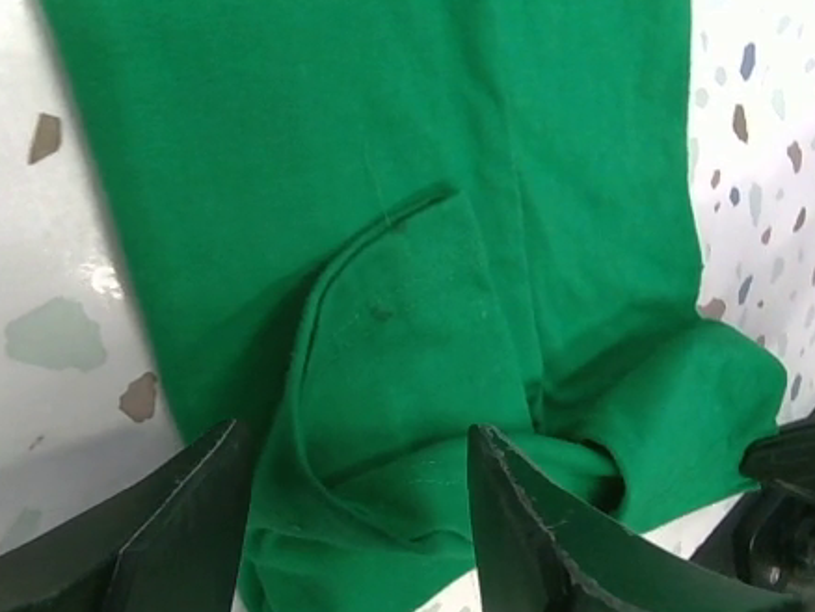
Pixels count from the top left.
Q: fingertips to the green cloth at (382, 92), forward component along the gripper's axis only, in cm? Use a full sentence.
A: Along the gripper's pointing direction, the green cloth at (382, 92) lies ahead of the fingertips by 8.2 cm.
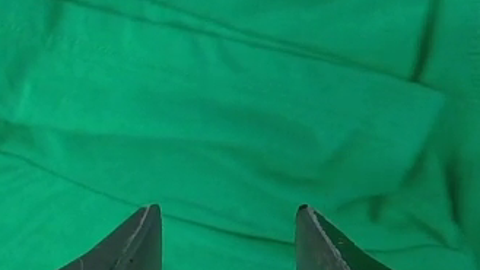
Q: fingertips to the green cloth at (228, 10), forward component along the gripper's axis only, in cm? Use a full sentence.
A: Along the gripper's pointing direction, the green cloth at (228, 10) lies ahead of the fingertips by 9.8 cm.
